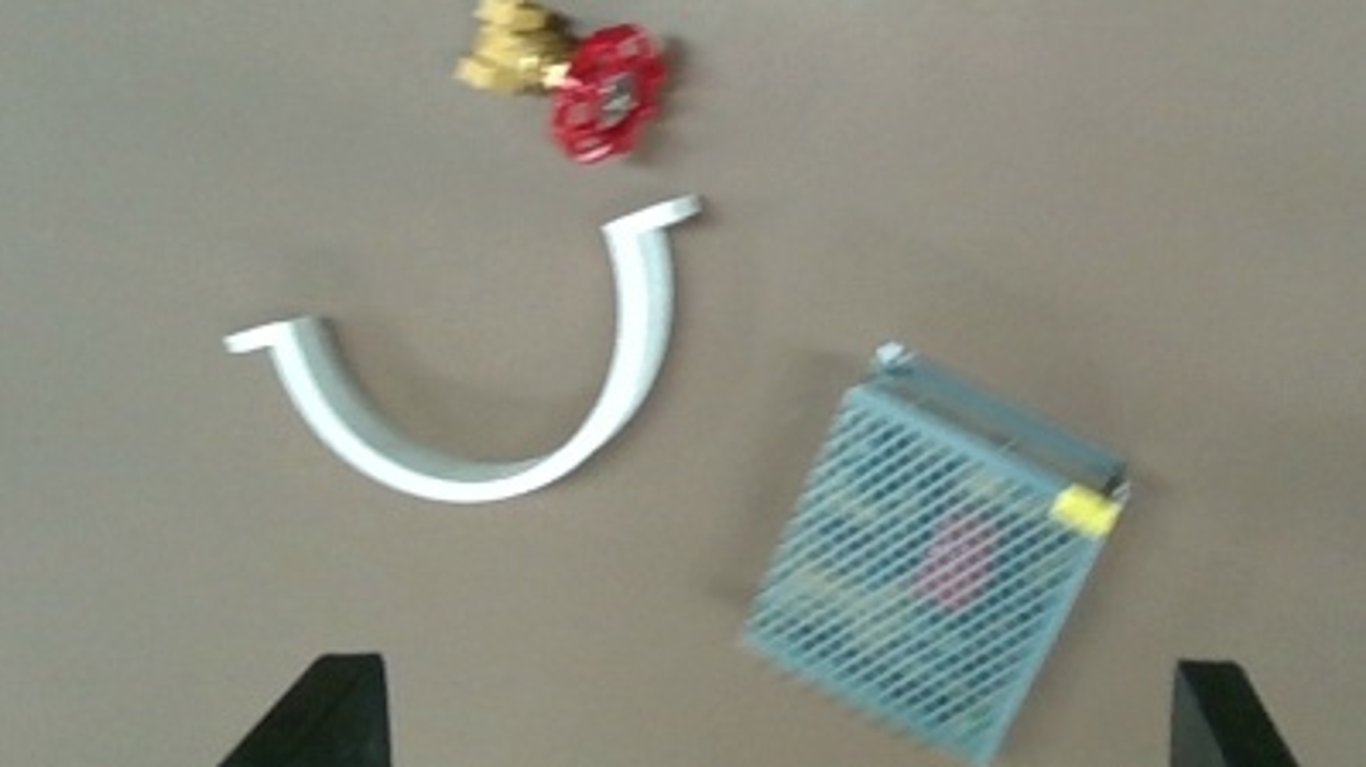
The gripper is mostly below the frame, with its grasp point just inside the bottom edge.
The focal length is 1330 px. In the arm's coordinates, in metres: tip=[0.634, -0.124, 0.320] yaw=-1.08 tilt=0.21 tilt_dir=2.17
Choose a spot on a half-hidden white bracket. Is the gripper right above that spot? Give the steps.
Half-hidden white bracket: pixel (340, 412)
Where the gripper would land: (1023, 302)
Offset right in the picture ~ -0.273 m
Offset up in the picture ~ -0.048 m
Picture right, in the arm's axes = (cos(yaw), sin(yaw)) = (cos(-1.08), sin(-1.08)) = (0.471, -0.882)
Picture up, in the arm's axes = (-sin(yaw), cos(yaw)) = (0.882, 0.471)
Move = offset right * picture right + offset up * picture up = -0.273 * (0.471, -0.882) + (-0.048) * (0.882, 0.471) = (-0.171, 0.218) m
Target = tip + move = (0.634, -0.124) + (-0.171, 0.218) = (0.463, 0.094) m
Length of the move = sqrt((-0.171)**2 + 0.218**2) = 0.277 m
Lined up (within 0.02 m)? 0.277 >= 0.02, so no
